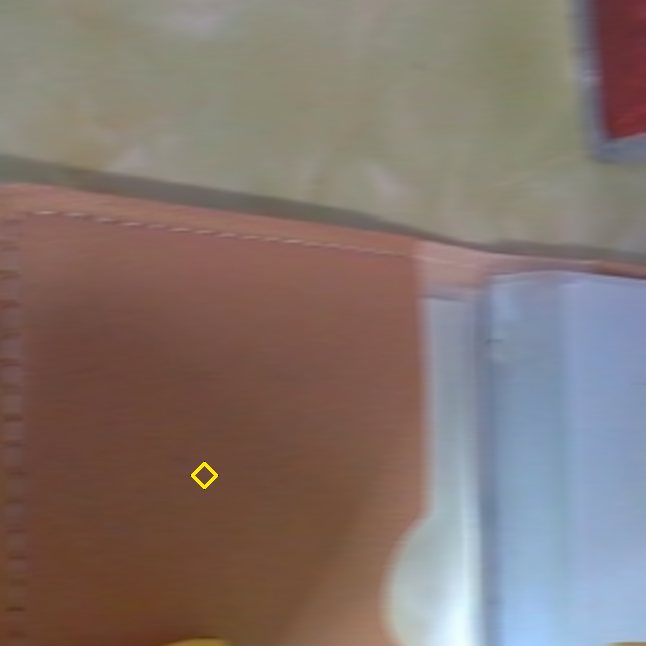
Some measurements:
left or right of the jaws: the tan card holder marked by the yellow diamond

left

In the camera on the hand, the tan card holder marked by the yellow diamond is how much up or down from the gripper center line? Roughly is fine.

up: 16 mm

